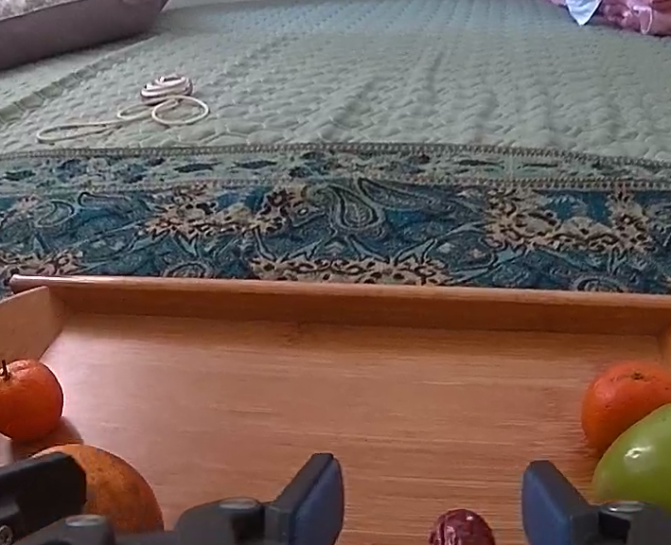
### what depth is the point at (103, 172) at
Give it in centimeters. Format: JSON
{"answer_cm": 58.2}

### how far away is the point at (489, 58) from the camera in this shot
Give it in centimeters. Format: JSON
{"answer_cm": 90.5}

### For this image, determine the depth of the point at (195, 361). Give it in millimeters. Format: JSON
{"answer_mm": 320}

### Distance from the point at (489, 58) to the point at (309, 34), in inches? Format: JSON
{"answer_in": 13.7}

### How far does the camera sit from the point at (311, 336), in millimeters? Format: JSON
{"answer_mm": 329}

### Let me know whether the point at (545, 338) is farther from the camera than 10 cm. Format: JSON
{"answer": true}

